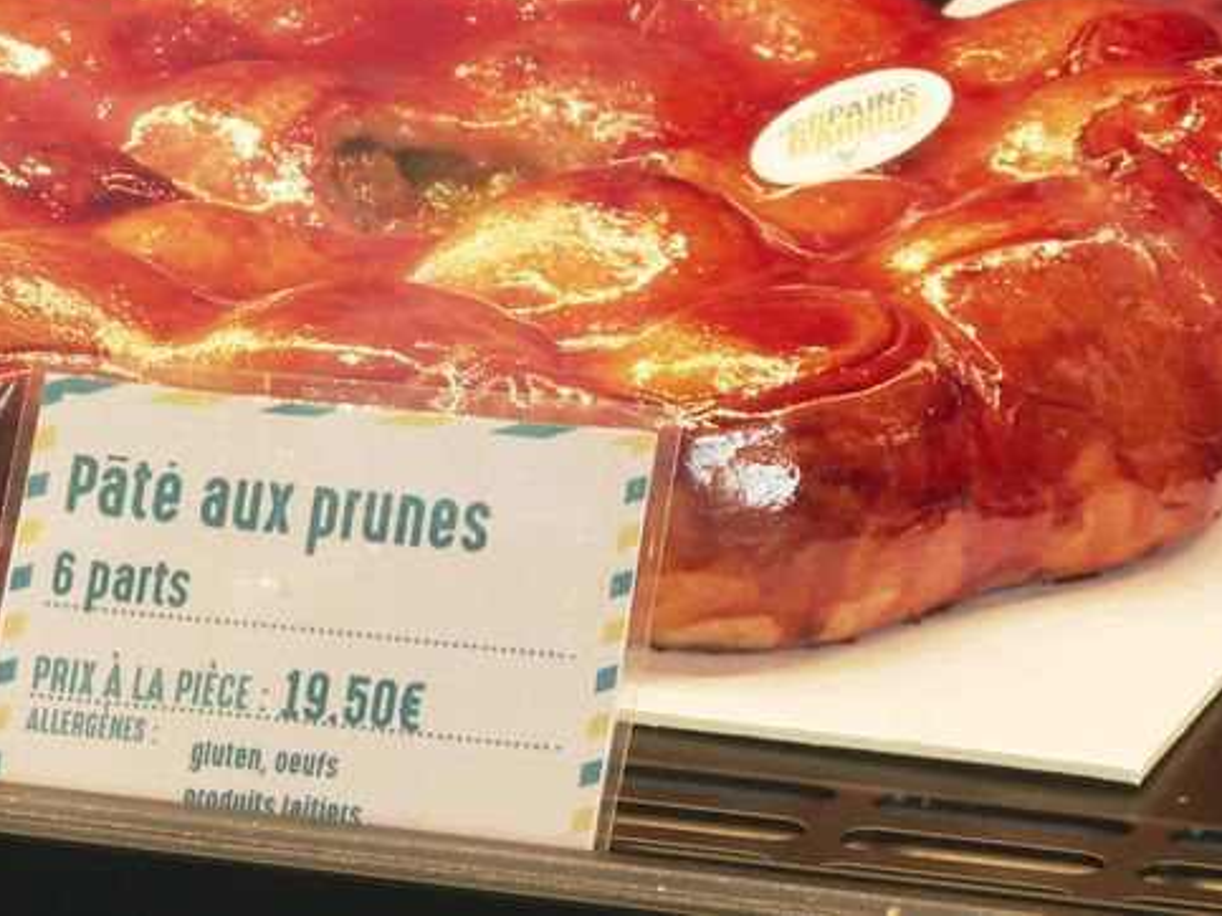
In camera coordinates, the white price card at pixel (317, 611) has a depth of 60.6 cm.
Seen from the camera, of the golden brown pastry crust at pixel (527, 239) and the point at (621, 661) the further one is the golden brown pastry crust at pixel (527, 239).
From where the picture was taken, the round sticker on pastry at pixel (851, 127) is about 75.0 cm away.
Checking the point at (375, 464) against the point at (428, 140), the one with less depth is the point at (375, 464).
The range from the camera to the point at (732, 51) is 78.7 cm.
